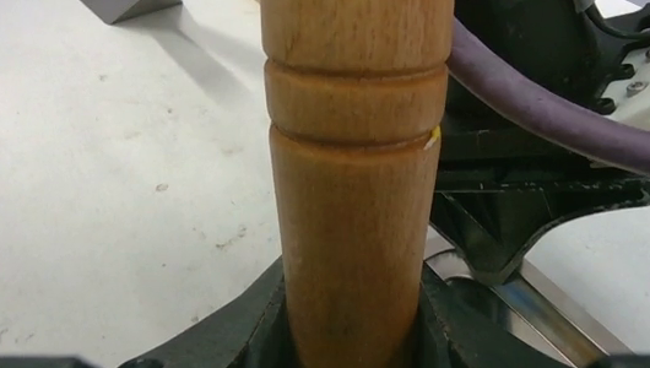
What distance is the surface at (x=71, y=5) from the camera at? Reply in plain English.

In this image, the depth of the surface at (x=71, y=5) is roughly 49.3 cm.

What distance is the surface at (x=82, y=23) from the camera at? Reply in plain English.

In this image, the depth of the surface at (x=82, y=23) is roughly 46.7 cm.

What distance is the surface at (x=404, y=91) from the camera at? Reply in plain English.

In this image, the depth of the surface at (x=404, y=91) is roughly 8.0 cm.

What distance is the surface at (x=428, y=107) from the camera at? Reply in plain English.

In this image, the depth of the surface at (x=428, y=107) is roughly 8.4 cm.

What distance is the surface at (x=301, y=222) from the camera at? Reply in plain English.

In this image, the depth of the surface at (x=301, y=222) is roughly 9.3 cm.

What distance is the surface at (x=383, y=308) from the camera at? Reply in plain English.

In this image, the depth of the surface at (x=383, y=308) is roughly 9.9 cm.

